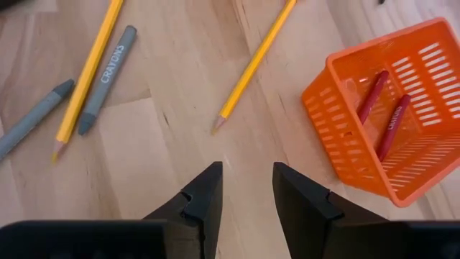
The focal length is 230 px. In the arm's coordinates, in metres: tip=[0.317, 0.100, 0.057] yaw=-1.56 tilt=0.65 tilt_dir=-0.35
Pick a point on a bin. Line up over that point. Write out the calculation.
Bin: at (389, 114)
Going straight down, the gripper lands at: (218, 177)
Gap right in the image ≈ 0.182 m
Gap up in the image ≈ 0.067 m
Image right, in the arm's axes = (cos(yaw), sin(yaw)) = (cos(-1.56), sin(-1.56)) = (0.011, -1.000)
Image up, in the arm's axes = (-sin(yaw), cos(yaw)) = (1.000, 0.011)
Move = gap right × image right + gap up × image up = 0.182 × (0.011, -1.000) + 0.067 × (1.000, 0.011) = (0.069, -0.181) m
New position = tip + move = (0.317, 0.100) + (0.069, -0.181) = (0.386, -0.081) m
Length of the move = √(0.069² + (-0.181)²) = 0.194 m
Lined up already (within 0.02 m)? 0.194 ≥ 0.02, so no
